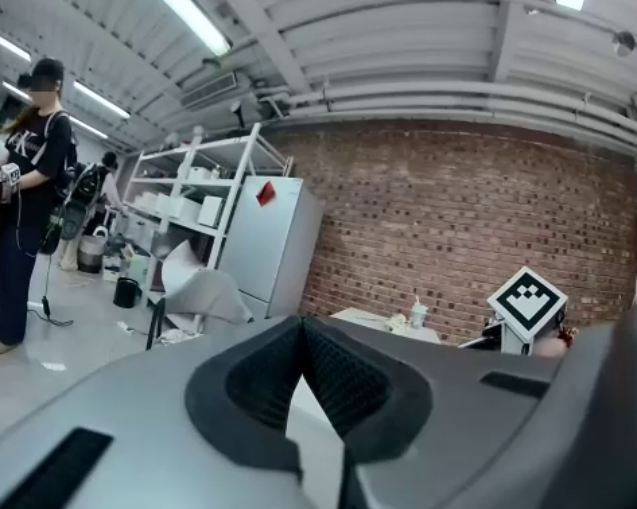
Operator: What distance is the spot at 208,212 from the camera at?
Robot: 157 cm
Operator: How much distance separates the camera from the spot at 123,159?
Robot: 438 cm
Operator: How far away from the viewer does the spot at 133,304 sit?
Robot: 168 cm
